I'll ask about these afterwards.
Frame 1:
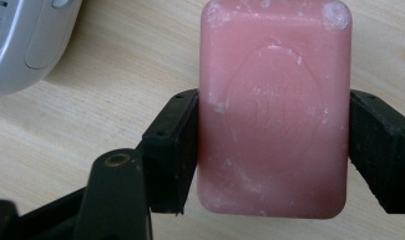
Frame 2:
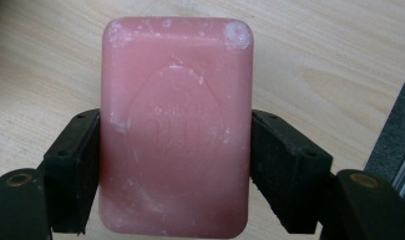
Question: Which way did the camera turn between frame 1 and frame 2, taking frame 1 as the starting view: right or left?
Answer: right

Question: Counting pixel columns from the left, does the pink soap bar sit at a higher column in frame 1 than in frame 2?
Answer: yes

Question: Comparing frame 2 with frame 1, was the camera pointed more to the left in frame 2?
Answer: no

